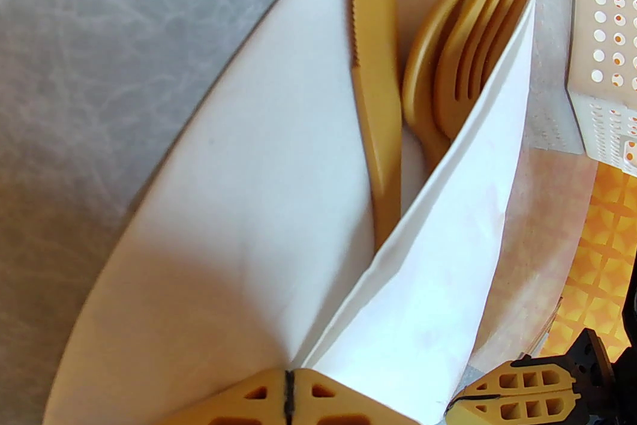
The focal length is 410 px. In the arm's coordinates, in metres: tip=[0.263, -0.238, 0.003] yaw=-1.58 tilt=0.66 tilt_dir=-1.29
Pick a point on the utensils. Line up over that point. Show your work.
Utensils: at (430, 56)
Going straight down, the gripper lands at: (256, 364)
Gap right in the picture ≈ 0.038 m
Gap up in the picture ≈ 0.072 m
Picture right, in the arm's axes = (cos(yaw), sin(yaw)) = (cos(-1.58), sin(-1.58)) = (-0.009, -1.000)
Picture up, in the arm's axes = (-sin(yaw), cos(yaw)) = (1.000, -0.009)
Move = gap right × picture right + gap up × picture up = 0.038 × (-0.009, -1.000) + 0.072 × (1.000, -0.009) = (0.072, -0.039) m
Target = tip + move = (0.263, -0.238) + (0.072, -0.039) = (0.335, -0.277) m
Distance to move = √(0.072² + (-0.039)²) = 0.082 m
Lined up already (within 0.02 m)? 0.082 ≥ 0.02, so no
